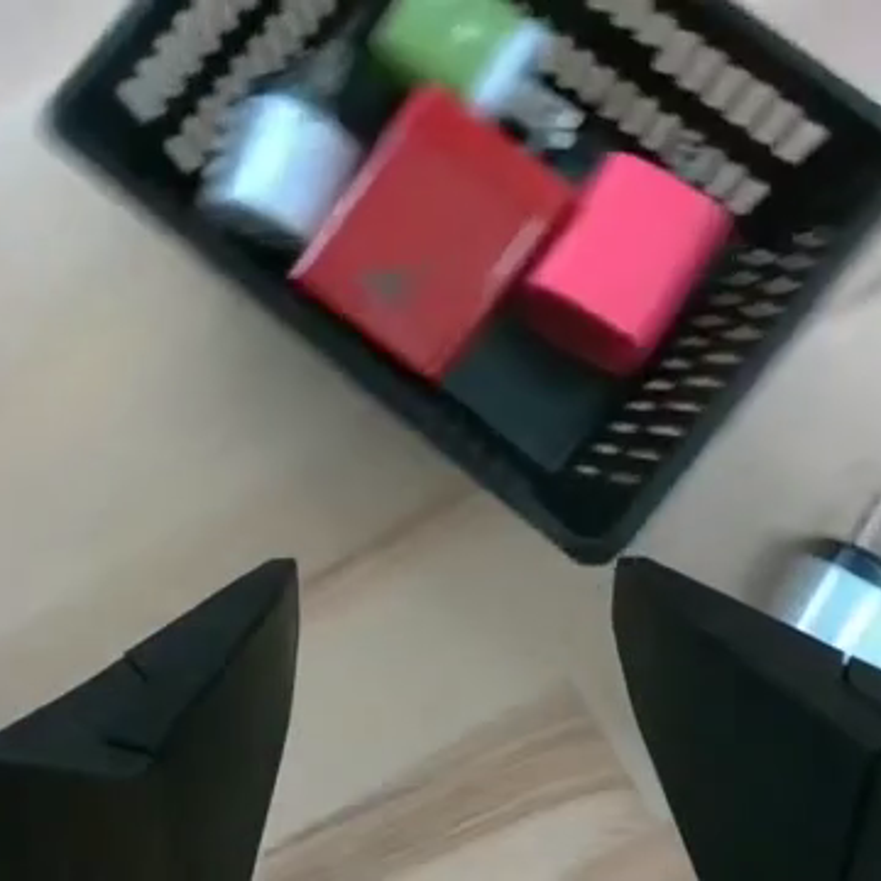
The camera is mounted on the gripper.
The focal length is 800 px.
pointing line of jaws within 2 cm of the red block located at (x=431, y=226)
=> no
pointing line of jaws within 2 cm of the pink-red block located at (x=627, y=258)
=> no
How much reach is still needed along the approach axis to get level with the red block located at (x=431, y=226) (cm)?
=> 9.6
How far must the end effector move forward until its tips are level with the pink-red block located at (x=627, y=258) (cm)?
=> 8.7
